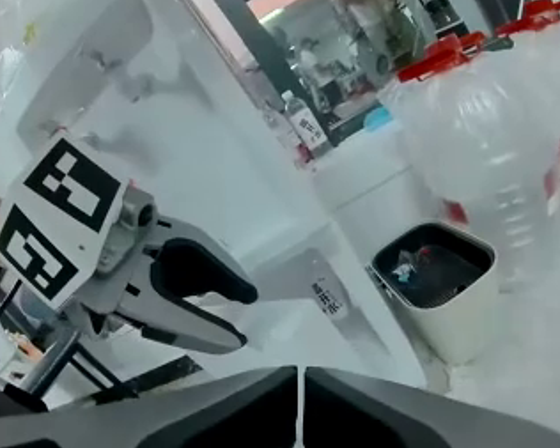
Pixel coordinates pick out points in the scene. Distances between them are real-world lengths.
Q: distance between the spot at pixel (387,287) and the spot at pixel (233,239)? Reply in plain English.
Straight-line distance, the spot at pixel (387,287) to the spot at pixel (233,239): 30.2 cm.

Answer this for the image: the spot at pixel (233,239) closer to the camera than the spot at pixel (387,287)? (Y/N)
Y.

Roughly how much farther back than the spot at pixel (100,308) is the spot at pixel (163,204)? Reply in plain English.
Behind the spot at pixel (100,308), at a greater camera distance, sits the spot at pixel (163,204), by 18.6 cm.

